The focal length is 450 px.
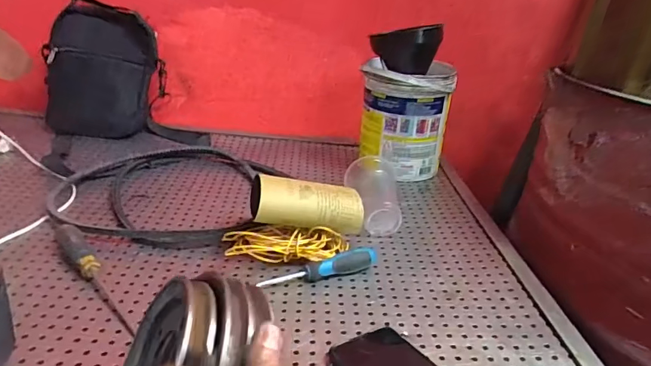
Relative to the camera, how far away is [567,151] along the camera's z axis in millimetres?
636

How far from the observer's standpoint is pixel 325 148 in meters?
0.990

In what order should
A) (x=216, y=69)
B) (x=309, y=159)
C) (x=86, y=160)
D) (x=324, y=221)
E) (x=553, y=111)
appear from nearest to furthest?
(x=324, y=221), (x=553, y=111), (x=86, y=160), (x=309, y=159), (x=216, y=69)

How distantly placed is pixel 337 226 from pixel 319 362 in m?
0.204

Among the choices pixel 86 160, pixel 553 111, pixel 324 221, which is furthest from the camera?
pixel 86 160

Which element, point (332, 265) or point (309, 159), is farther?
point (309, 159)

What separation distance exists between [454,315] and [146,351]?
337mm

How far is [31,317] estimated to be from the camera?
1.508 ft

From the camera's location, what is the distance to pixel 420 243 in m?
0.664

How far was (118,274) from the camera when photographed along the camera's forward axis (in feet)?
1.769

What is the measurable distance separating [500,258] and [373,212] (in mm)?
189

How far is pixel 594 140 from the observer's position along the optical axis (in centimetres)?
57.3

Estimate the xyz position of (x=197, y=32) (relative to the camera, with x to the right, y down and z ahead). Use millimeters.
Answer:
(-285, -337, 999)

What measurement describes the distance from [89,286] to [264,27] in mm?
679

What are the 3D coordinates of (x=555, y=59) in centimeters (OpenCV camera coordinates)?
(47.3, -25.5, 91.9)

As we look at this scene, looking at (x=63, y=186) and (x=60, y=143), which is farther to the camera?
(x=60, y=143)

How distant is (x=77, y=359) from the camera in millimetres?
415

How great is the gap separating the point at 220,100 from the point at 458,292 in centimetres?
72.1

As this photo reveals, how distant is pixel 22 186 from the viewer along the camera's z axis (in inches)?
28.48

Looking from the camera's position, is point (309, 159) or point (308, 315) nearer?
point (308, 315)

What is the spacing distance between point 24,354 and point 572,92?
2.362 ft

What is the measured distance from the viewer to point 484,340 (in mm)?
478

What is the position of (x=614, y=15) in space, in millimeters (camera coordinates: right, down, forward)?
(387, -225, 600)
